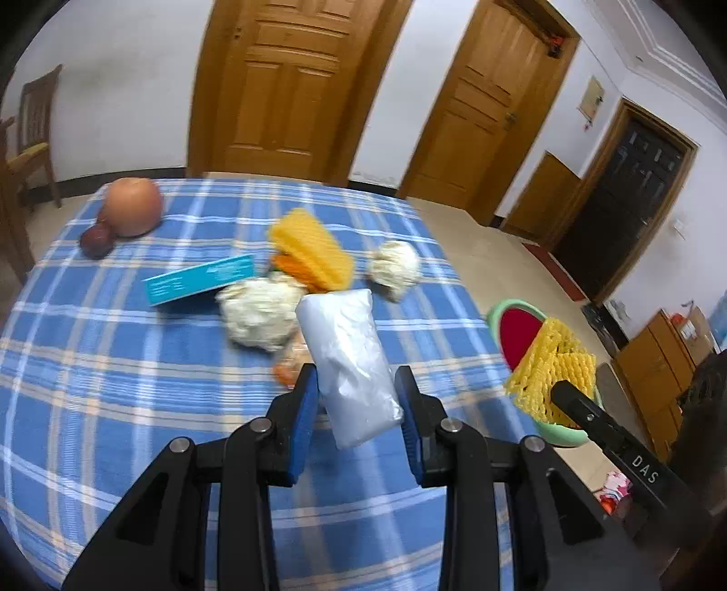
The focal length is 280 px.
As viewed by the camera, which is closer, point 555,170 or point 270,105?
point 270,105

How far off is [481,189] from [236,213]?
232.2 centimetres

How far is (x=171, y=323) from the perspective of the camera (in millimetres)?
187

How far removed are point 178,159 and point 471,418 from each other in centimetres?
169.8

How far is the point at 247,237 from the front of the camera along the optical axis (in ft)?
0.935

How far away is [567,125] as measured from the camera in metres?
1.493

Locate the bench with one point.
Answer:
(114, 364)

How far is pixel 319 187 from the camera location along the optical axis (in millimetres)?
417

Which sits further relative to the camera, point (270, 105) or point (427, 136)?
point (427, 136)

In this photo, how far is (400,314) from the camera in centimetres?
27.2

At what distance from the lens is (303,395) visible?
0.092m

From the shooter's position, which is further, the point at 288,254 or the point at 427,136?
the point at 427,136

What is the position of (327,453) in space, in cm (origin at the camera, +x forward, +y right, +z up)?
(16.2, -2.1, -10.0)

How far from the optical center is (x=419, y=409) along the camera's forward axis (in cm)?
8.6

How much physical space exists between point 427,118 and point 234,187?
151.1cm

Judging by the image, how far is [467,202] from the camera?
7.341 feet

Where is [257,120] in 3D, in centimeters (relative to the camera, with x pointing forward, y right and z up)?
(133.8, -61.6, 107.8)

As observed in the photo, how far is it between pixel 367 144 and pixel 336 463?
1646 millimetres
